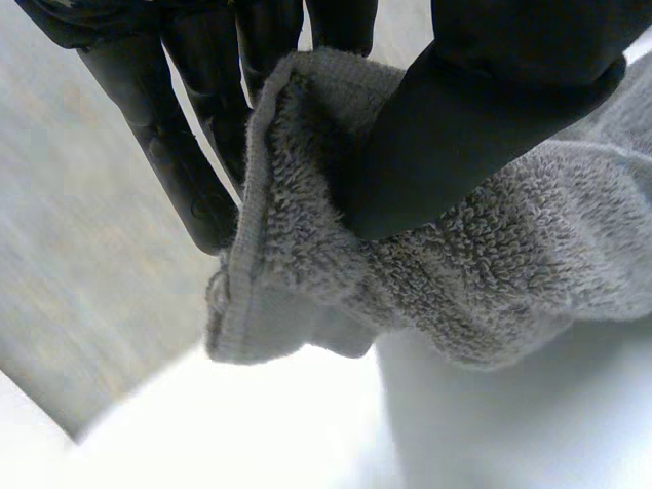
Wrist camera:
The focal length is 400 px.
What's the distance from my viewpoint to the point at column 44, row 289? approx. 0.604 m
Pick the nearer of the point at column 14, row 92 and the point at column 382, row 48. the point at column 14, row 92
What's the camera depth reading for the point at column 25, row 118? approx. 0.570 m
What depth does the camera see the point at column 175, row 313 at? approx. 0.659 m
